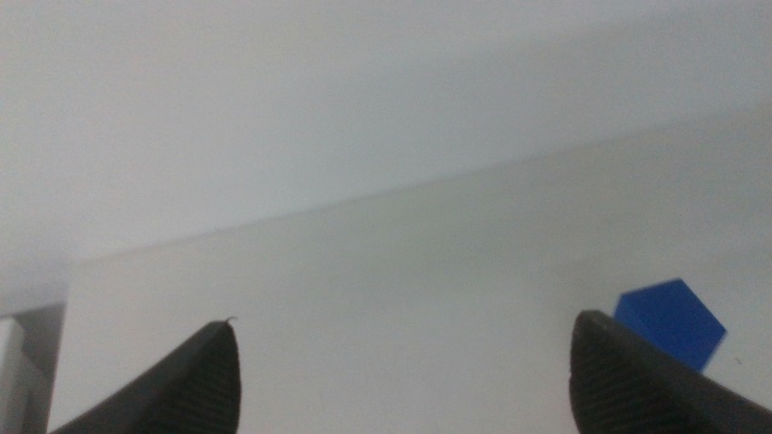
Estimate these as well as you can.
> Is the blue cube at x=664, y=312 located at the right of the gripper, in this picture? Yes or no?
Yes.
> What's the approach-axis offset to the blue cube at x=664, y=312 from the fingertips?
0.228 m.
